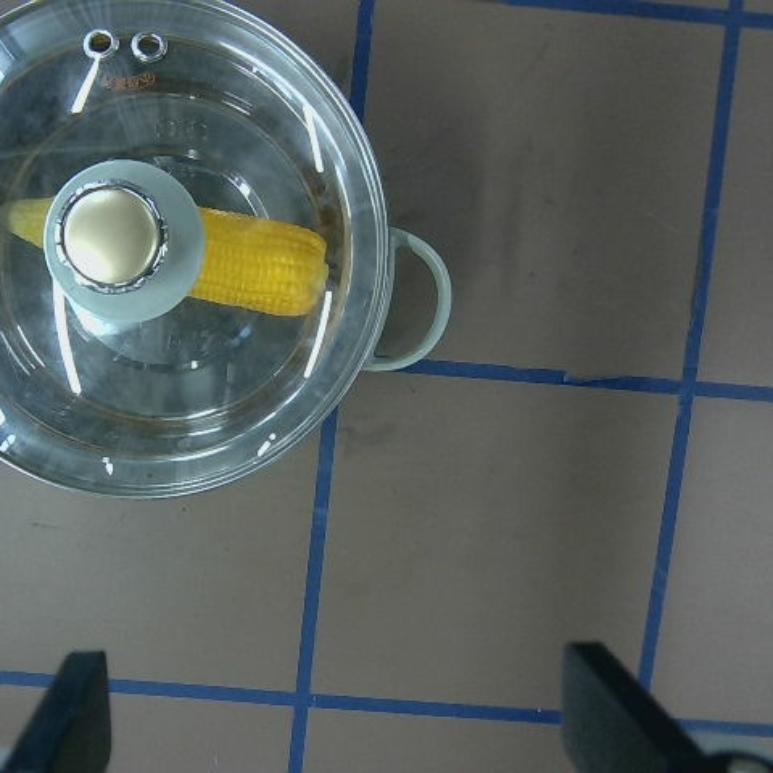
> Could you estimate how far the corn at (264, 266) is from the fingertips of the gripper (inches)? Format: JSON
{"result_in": 10.3}
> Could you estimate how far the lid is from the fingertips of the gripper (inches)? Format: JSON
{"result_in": 7.2}
